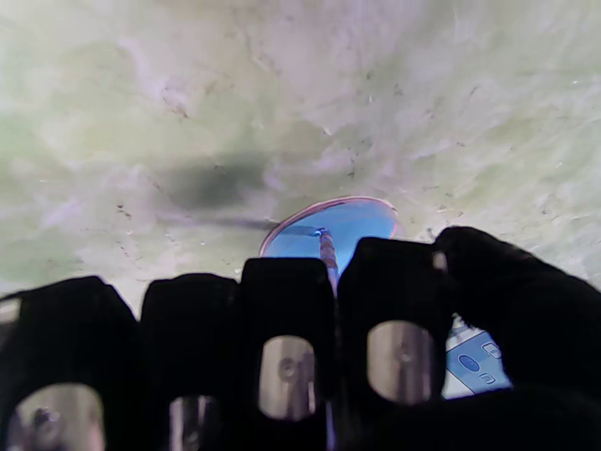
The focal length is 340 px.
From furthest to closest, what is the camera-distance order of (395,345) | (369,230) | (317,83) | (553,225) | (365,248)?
(553,225) → (369,230) → (317,83) → (365,248) → (395,345)

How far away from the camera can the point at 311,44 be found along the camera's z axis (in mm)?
110

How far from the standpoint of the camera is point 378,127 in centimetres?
14.9

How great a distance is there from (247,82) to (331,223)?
0.10 metres

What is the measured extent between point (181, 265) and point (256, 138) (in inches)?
3.64

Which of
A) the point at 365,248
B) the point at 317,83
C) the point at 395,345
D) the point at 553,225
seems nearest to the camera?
the point at 395,345

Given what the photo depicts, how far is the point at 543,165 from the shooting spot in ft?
0.71

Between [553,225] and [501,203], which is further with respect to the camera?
[553,225]

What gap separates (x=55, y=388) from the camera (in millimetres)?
64

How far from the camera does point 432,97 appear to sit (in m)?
0.14

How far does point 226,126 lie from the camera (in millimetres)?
125

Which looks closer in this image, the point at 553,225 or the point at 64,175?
the point at 64,175

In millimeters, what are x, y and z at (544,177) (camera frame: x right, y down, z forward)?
(154, -30, 229)

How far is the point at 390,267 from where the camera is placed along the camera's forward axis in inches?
3.62

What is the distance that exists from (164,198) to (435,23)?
0.12 metres

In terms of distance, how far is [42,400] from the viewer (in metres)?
0.06

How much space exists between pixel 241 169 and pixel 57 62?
72 millimetres

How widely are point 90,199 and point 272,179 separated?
76mm

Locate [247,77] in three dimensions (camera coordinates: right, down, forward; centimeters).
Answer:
(-1.8, -4.9, 11.2)

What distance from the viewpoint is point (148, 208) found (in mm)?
145

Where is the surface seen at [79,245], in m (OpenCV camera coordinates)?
(-0.103, 0.009, 0.150)

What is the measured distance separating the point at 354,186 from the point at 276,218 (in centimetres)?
4.3

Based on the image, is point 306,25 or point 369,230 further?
point 369,230
